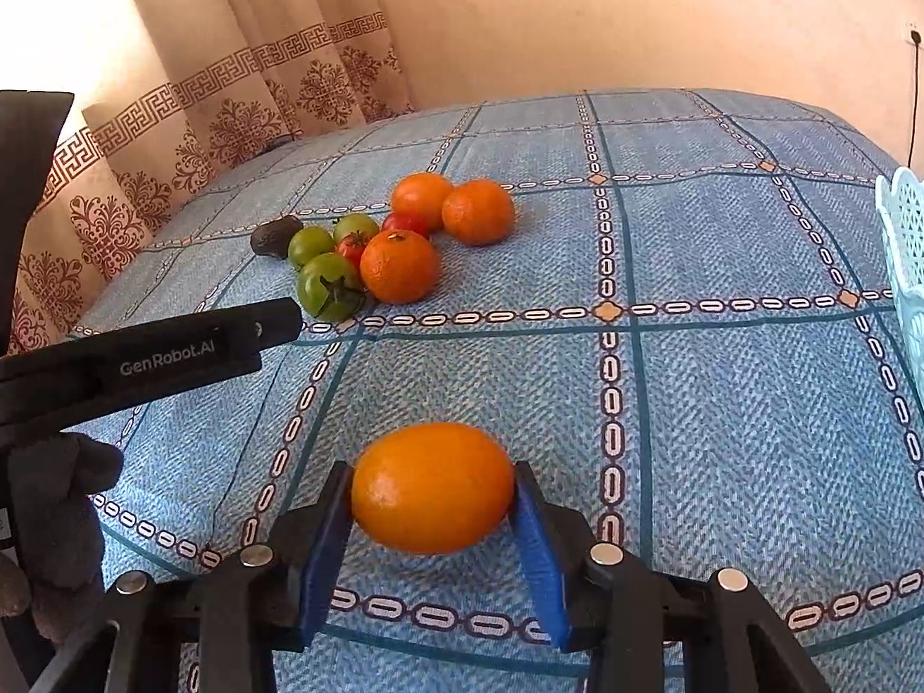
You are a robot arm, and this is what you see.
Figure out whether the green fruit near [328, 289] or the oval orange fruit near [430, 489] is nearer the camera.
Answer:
the oval orange fruit
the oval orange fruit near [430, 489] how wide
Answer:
41 millimeters
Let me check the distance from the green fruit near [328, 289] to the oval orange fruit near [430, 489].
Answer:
134 millimeters
